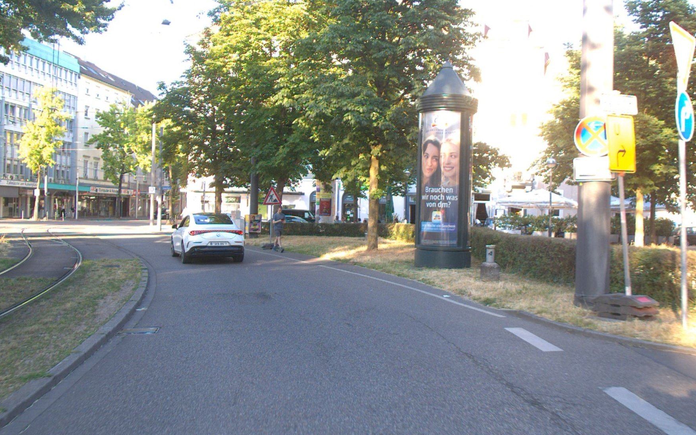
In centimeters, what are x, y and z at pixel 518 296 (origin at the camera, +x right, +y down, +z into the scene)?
(293, 130, 1101)

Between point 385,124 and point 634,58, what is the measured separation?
8457mm

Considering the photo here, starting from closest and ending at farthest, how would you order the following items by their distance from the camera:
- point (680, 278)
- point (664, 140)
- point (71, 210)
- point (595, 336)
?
point (595, 336) < point (680, 278) < point (664, 140) < point (71, 210)

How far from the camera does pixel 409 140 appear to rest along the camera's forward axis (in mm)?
19977

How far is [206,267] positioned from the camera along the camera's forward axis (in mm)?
18389

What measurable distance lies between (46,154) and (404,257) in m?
59.7

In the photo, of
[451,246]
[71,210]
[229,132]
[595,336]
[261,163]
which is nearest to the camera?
[595,336]

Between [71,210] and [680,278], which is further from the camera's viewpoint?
[71,210]

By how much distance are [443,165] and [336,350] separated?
10360 mm

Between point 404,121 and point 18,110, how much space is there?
68.2 metres

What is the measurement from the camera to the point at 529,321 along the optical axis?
9065 millimetres

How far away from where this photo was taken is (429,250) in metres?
17.0

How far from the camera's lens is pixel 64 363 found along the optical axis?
642cm

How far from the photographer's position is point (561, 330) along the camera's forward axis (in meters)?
8.46

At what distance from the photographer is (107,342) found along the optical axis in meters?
7.68

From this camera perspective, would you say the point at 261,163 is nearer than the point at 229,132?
Yes

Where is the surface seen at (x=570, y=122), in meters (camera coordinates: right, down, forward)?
(8.09, -3.30, 23.21)

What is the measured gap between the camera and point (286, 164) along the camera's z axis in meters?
28.9

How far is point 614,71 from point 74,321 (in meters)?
19.7

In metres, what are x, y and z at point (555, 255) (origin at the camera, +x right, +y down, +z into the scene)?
(4.24, 0.74, 13.08)

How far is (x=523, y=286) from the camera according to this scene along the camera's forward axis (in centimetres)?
1184

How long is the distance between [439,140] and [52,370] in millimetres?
12352

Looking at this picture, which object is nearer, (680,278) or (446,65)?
(680,278)
